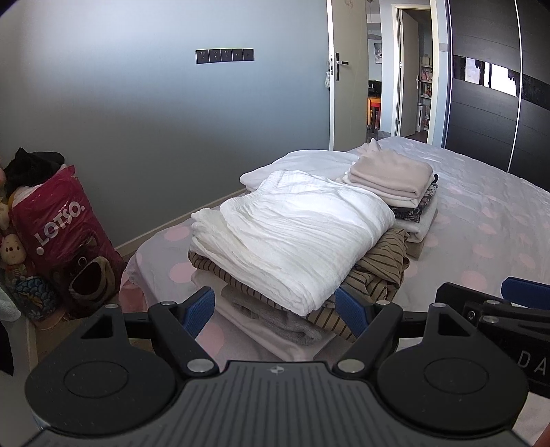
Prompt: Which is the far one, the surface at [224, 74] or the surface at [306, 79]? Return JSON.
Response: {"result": "surface at [306, 79]"}

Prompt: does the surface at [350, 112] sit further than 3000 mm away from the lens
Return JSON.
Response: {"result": false}

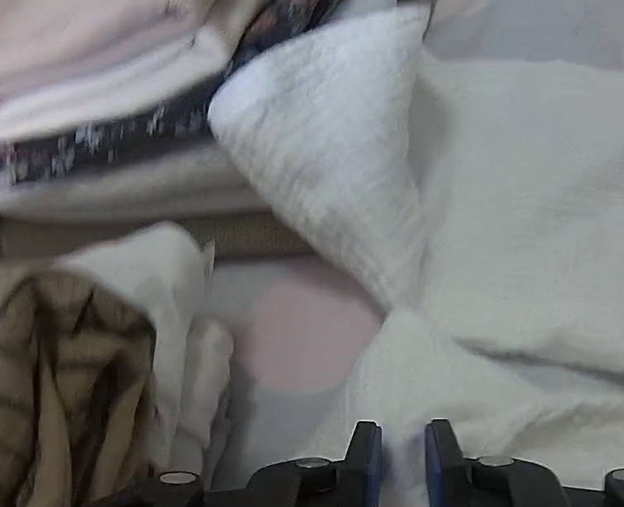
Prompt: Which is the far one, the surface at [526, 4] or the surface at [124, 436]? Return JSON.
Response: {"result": "surface at [526, 4]"}

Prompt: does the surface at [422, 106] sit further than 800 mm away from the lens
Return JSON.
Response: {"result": false}

